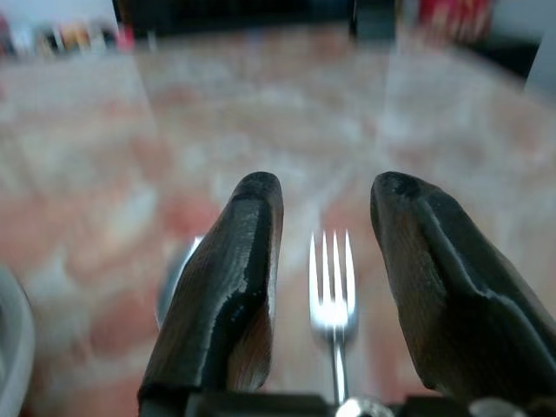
Checking: how far is the fork at 334,317 from my camera right now?
16.7 centimetres
Let me know the depth of point 289,271.
19.3 centimetres
Need depth of point 72,267 from the camera.
21.6 centimetres
Point 432,197 or point 41,130, which one's closer?
Point 432,197
What depth does the camera see point 219,99 at?
44.0 centimetres
Is point 80,180 more in the foreground than point 56,155?
Yes
how far away is point 432,197 from the fork at 334,317
11.0 centimetres
